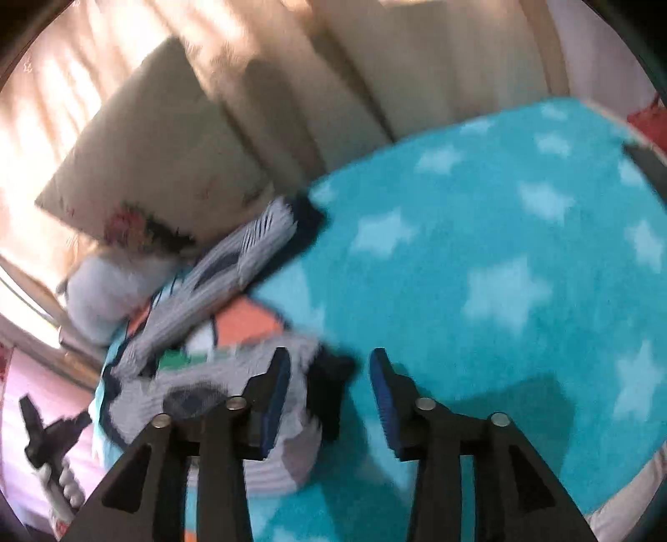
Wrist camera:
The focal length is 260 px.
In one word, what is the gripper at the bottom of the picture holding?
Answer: Nothing
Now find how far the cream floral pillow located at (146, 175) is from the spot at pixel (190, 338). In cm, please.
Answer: 18 cm
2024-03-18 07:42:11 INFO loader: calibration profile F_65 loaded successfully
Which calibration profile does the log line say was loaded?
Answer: F_65
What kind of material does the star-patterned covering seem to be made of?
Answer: Soft fabric
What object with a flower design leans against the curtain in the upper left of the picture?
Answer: A pillow
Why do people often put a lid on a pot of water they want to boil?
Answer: A lid traps heat and steam, so the water boils faster.
